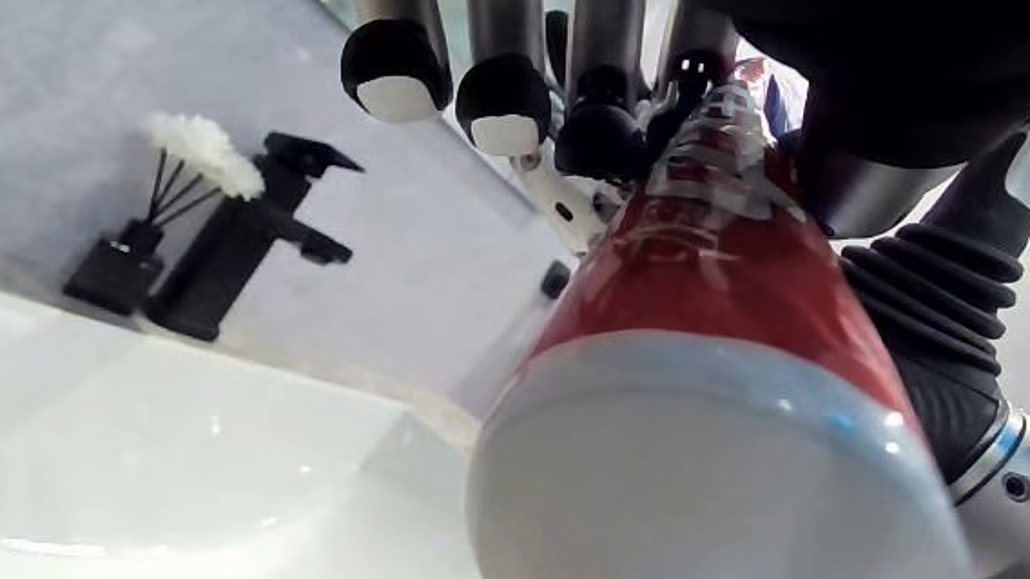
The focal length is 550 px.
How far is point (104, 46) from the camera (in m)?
0.445
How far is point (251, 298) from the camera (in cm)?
60.0
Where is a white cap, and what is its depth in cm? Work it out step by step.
Pixel: (733, 505)
Edges: (470, 489), (943, 489)
Apparent span = 943 - 470 = 473 px
Real span ≈ 4.2 cm
Distance from the camera = focal length × real span / apparent span = 550 × 4.2 / 473 = 4.9 cm
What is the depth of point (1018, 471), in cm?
19.9
